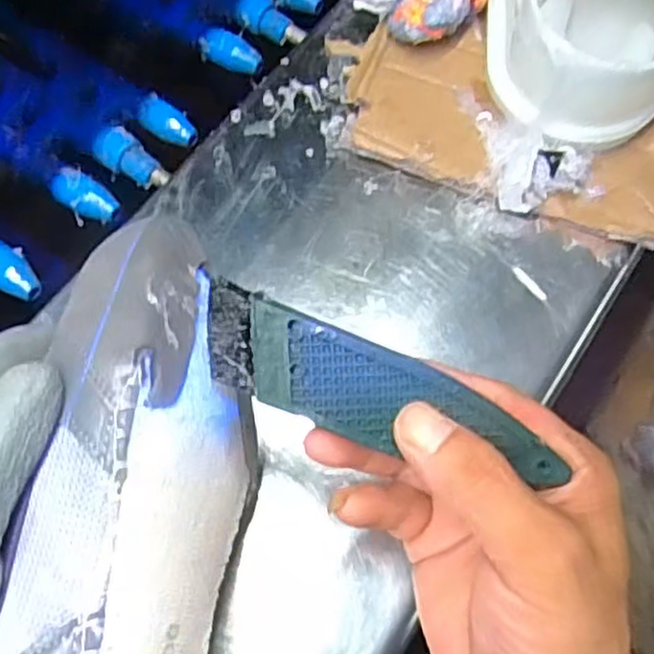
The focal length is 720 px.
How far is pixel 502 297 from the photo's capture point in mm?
373

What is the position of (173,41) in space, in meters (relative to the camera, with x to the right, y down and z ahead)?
(-0.104, -0.192, 0.475)

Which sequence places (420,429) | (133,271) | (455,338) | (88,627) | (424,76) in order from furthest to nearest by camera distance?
(424,76), (455,338), (133,271), (420,429), (88,627)

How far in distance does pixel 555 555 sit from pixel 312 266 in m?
0.200

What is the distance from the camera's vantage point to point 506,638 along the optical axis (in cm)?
22.2

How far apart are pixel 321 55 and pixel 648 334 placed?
92.4 centimetres

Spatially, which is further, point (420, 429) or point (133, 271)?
point (133, 271)

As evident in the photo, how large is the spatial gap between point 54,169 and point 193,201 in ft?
0.330

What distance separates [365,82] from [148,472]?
0.887 feet

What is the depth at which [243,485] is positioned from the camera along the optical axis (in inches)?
11.38

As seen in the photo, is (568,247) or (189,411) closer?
(189,411)

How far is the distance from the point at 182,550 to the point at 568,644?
123 millimetres

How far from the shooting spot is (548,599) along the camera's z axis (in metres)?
0.214

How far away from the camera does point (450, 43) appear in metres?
0.428

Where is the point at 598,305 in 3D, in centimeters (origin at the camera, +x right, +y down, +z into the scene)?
(14.1, -1.1, 37.7)

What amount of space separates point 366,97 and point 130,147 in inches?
5.61

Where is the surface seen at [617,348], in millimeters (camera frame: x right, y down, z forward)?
(454, 33, 1141)

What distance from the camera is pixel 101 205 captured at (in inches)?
16.06

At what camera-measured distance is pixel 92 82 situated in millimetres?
454

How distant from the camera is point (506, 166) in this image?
0.381m

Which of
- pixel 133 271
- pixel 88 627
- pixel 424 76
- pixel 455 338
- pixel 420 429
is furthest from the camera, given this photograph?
pixel 424 76

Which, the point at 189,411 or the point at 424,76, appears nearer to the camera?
the point at 189,411

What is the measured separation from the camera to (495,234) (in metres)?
0.384
